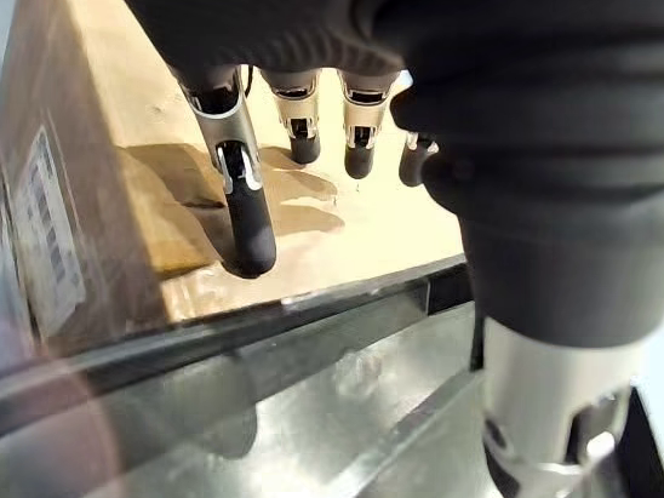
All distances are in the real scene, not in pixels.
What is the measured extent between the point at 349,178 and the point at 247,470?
5.41 inches

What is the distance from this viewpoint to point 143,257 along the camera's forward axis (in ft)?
0.434

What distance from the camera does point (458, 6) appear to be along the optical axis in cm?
4.9

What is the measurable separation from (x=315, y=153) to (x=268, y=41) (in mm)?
110

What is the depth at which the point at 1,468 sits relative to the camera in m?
0.091

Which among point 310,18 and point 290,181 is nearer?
point 310,18

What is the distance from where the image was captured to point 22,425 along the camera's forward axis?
96mm

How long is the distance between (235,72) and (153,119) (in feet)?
0.226

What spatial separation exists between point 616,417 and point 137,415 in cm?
12.0

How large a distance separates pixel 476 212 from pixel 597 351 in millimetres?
30

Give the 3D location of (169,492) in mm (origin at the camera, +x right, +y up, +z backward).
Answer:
(-48, -72, -110)

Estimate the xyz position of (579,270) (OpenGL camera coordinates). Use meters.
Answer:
(0.036, -0.003, -0.056)

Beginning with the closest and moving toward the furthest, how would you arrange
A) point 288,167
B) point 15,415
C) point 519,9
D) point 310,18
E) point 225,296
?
point 519,9 < point 310,18 < point 15,415 < point 225,296 < point 288,167

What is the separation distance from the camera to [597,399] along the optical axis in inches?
2.63

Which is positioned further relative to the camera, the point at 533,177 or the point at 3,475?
the point at 3,475

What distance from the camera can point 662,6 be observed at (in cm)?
4.0

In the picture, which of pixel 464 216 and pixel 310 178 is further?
pixel 310 178

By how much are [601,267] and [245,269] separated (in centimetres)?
10.8

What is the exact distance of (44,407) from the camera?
0.327ft

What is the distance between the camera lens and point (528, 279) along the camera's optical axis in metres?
0.061

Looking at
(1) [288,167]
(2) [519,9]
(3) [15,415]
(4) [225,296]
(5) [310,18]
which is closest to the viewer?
(2) [519,9]

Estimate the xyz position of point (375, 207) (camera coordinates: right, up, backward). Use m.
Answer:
(0.023, 0.022, -0.208)

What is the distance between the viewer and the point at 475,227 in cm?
6.4
